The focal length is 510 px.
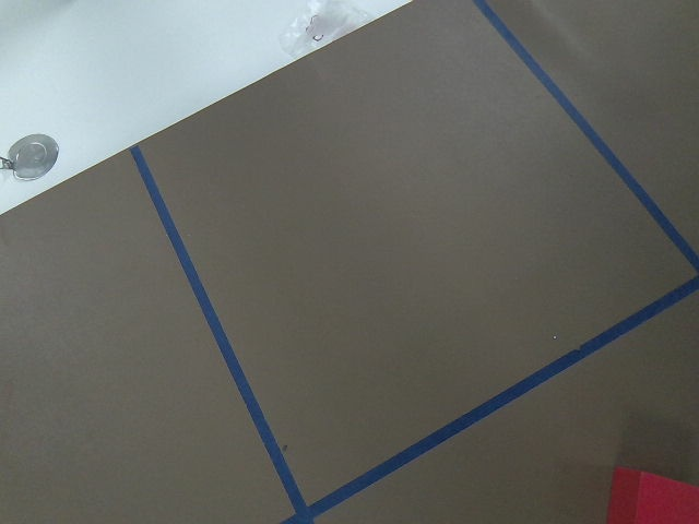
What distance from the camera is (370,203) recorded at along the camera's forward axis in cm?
49.2

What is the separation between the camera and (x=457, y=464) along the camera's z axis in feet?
1.371

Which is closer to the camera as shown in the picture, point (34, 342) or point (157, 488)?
point (157, 488)

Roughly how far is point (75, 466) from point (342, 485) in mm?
237

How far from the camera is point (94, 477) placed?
44.1cm

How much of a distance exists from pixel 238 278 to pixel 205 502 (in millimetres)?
196

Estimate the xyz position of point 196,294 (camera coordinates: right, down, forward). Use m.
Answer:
(-0.146, 0.029, 0.482)

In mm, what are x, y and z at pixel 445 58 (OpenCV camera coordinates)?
(100, -216, 531)

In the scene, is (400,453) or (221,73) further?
(221,73)

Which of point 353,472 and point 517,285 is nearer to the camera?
point 353,472

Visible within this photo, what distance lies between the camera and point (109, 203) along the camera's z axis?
1.701ft

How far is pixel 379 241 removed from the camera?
0.479 metres

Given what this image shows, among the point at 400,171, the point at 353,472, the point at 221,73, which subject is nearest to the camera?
the point at 353,472

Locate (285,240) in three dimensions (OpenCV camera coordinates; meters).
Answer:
(-0.062, -0.023, 0.489)

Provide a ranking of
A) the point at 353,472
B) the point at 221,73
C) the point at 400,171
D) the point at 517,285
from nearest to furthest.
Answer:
the point at 353,472
the point at 517,285
the point at 400,171
the point at 221,73

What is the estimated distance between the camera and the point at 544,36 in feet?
1.731

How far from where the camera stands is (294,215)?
496mm

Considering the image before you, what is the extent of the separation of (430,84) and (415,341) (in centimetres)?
26.6

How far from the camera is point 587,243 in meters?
0.460

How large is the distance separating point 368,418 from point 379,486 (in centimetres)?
5.4

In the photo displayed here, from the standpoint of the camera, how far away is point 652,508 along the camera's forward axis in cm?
36.5

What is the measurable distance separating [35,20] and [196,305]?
55.0 centimetres

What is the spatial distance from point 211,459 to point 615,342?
361mm
